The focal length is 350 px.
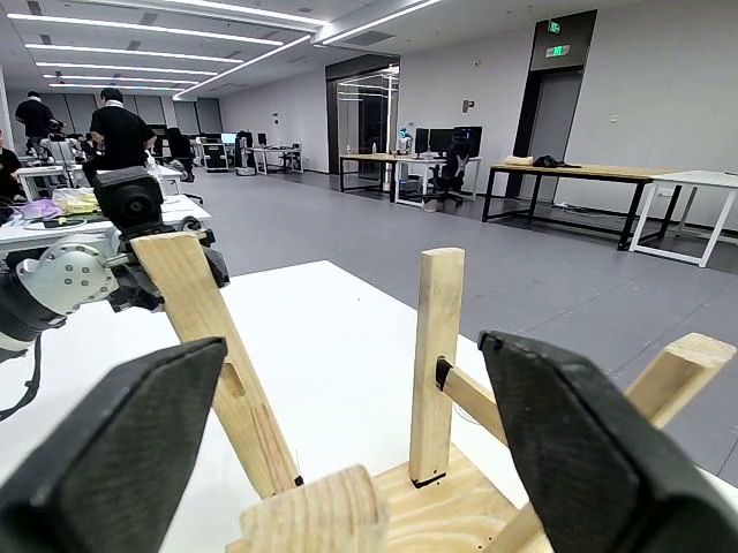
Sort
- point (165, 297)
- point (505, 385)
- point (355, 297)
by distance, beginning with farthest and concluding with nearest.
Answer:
point (355, 297)
point (165, 297)
point (505, 385)

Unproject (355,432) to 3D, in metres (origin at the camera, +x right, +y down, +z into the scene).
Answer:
(-0.007, 0.142, 0.398)

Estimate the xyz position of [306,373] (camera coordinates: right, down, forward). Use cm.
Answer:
(-8.0, 9.4, 49.8)

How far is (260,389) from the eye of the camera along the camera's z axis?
0.864ft

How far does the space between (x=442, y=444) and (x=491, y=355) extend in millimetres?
246

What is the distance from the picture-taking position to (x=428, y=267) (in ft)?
0.821

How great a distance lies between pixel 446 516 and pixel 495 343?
0.270 metres

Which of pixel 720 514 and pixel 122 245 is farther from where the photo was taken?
pixel 122 245

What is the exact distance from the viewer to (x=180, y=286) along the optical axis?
8.80 inches

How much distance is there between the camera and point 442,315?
26.4 centimetres

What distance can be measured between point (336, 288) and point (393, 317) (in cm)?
17.5

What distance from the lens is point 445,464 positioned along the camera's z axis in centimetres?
32.5

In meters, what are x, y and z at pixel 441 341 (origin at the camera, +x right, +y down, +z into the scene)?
(0.061, 0.026, 0.271)

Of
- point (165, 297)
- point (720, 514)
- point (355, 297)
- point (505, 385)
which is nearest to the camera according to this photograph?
point (720, 514)

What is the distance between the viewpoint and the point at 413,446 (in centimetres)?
31.6

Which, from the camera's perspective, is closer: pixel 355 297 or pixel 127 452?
pixel 127 452

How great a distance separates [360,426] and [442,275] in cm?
23.1

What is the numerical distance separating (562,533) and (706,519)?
0.090 ft

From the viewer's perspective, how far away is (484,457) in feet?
1.176

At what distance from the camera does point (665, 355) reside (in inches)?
5.14

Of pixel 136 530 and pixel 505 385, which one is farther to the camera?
pixel 505 385

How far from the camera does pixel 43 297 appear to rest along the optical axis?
0.930ft

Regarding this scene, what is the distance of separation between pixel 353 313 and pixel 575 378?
1.955 ft
